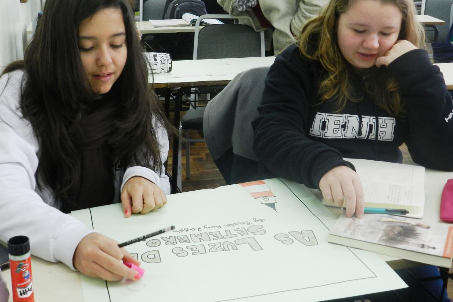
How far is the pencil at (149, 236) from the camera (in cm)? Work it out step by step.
Edges: (118, 247), (175, 227)
Real size parallel to the image plane ≈ 11.0 cm
Size in the image = √((175 - 118)² + (247 - 227)²) = 60 px
Focal length ≈ 510 px
Distance = focal length · real size / size in the image = 510 · 11.0 / 60 = 93.5 cm
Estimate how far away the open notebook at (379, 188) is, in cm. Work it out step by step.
Edges: (344, 159), (424, 168)
Real size parallel to the image plane ≈ 17.3 cm
Size in the image = √((424 - 344)² + (168 - 159)²) = 81 px
Distance = focal length · real size / size in the image = 510 · 17.3 / 81 = 108.9 cm
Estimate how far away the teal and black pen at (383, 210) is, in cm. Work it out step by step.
Edges: (363, 210), (408, 212)
Real size parallel to the image plane ≈ 8.9 cm
Size in the image = √((408 - 363)² + (212 - 210)²) = 45 px
Distance = focal length · real size / size in the image = 510 · 8.9 / 45 = 100.9 cm
